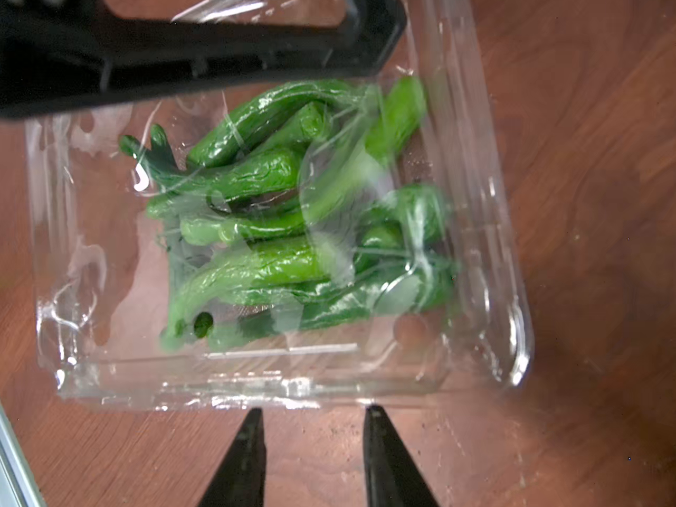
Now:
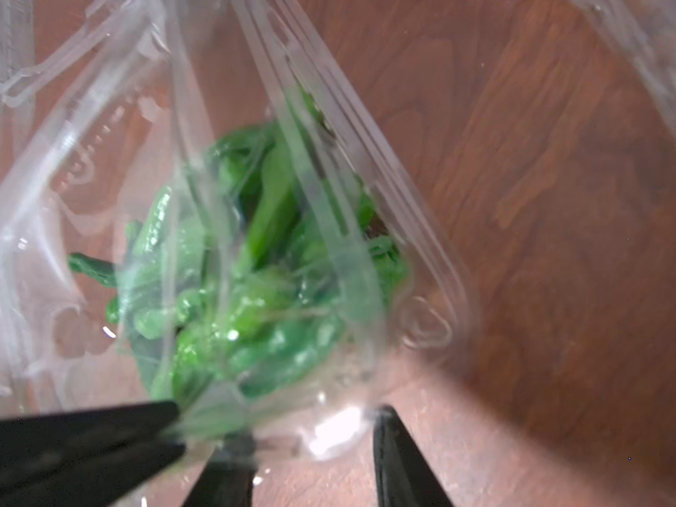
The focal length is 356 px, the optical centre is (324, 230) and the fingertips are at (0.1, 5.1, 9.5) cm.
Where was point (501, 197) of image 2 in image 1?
[650, 150]
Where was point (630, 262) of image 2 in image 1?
out of view
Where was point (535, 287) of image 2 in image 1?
[662, 239]
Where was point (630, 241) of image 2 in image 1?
out of view
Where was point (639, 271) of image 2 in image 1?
out of view
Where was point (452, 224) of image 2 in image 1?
[589, 168]
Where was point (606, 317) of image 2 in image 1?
out of view
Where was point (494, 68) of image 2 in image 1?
out of view
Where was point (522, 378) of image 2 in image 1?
[627, 319]
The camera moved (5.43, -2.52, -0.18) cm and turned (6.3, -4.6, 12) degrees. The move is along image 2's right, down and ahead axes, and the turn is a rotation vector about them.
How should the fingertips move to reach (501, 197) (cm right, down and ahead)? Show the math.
Same point in image 1: (650, 150)
Lens distortion: small
Corrected for the turn = (650, 150) rotated by (-6.3, 4.6, -12) degrees = (674, 114)
Shift in x = 674 − 501 = 173 px
Pixels from centre = 674 − 324 = 350 px
Depth = (focal length × move right − pixels from centre × move ahead) ÷ shift = (356 × 5.43 − 350 × (-0.18)) ÷ 173 = (1933.08 − (-63)) ÷ 173 = 1996.08 ÷ 173 = 11.5 cm
Right of the camera = (x − centre x) × depth ÷ focal length = (501 − 324) × 11.5 ÷ 356 = 5.7 cm
Down from the camera = (y − centre y) × depth ÷ focal length = (197 − 230) × 11.5 ÷ 356 = -1.1 cm
From the fingertips = (right, down, depth) − fingertips = (5.7, -1.1, 11.5) − (0.1, 5.1, 9.5) = (5.6, -6.2, 2.0) cm
Is that point where the fingertips would close? no
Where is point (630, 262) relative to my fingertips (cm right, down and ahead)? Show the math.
Same point in image 1: out of view, so can't triangulate
Depth by eye ≈ 9.9 cm
Right of the camera = (x − centre x) × depth ÷ focal length = (630 − 324) × 9.9 ÷ 356 = 8.5 cm
Down from the camera = (y − centre y) × depth ÷ focal length = (262 − 230) × 9.9 ÷ 356 = 0.9 cm
From the fingertips = (right, down, depth) − fingertips = (8.5, 0.9, 9.9) − (0.1, 5.1, 9.5) = (8.4, -4.2, 0.4) cm
Is that point where the fingertips would close? no
